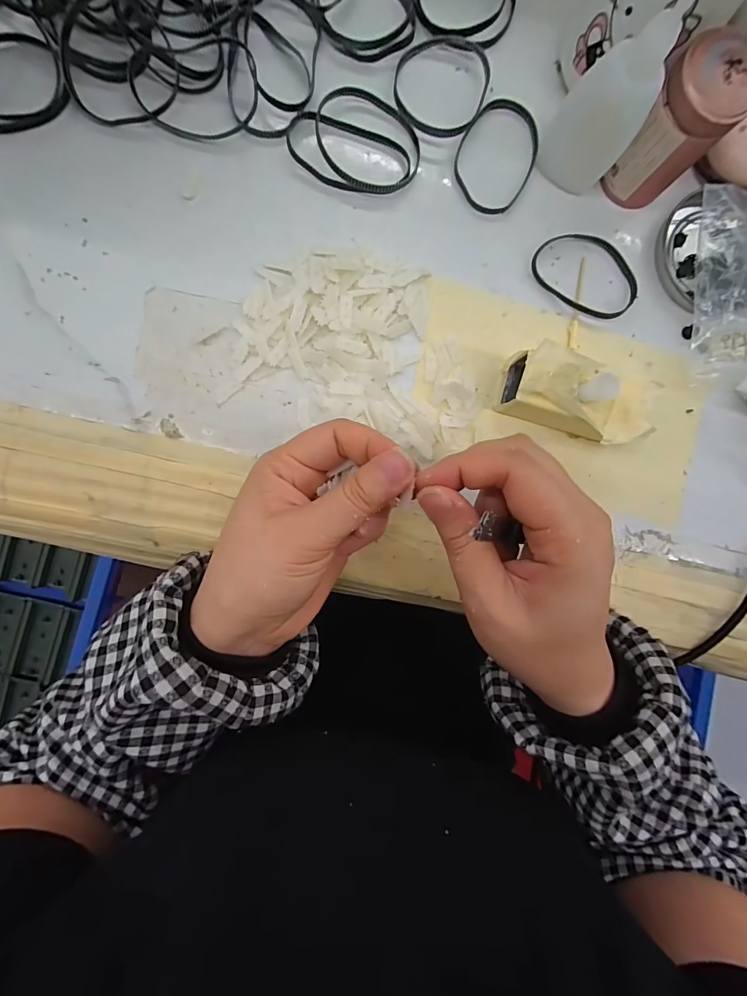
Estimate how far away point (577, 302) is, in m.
0.257
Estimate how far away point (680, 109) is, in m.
0.211
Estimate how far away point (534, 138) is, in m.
0.249
